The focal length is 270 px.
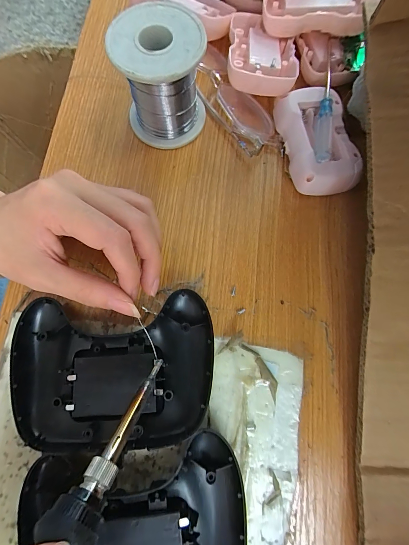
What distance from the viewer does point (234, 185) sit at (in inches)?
8.51

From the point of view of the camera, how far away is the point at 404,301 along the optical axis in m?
0.161

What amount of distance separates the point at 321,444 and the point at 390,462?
0.127 ft

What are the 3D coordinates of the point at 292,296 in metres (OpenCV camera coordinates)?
(0.064, 0.017, 0.196)

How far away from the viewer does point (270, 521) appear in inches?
6.37

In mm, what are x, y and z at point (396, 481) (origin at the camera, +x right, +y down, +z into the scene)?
(114, 125, 160)

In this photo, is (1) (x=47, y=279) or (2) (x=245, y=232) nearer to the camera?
(1) (x=47, y=279)

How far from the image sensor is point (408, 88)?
16.8 centimetres

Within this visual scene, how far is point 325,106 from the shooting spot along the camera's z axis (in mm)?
203

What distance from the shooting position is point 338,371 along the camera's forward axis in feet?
0.606

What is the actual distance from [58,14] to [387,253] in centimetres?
172.2

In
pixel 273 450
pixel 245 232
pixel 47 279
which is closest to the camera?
pixel 47 279

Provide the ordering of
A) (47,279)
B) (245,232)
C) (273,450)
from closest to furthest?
(47,279), (273,450), (245,232)

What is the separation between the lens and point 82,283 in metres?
0.150

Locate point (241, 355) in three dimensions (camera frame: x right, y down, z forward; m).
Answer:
(0.025, 0.057, 0.184)

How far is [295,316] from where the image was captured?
193 mm

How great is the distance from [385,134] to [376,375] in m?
0.147

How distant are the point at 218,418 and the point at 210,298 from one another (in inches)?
3.12

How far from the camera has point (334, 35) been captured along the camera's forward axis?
0.229m

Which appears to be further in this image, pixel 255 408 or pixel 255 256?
pixel 255 256

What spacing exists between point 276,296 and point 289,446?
0.097 m

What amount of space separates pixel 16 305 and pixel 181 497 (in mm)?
166

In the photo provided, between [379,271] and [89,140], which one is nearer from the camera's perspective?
[379,271]
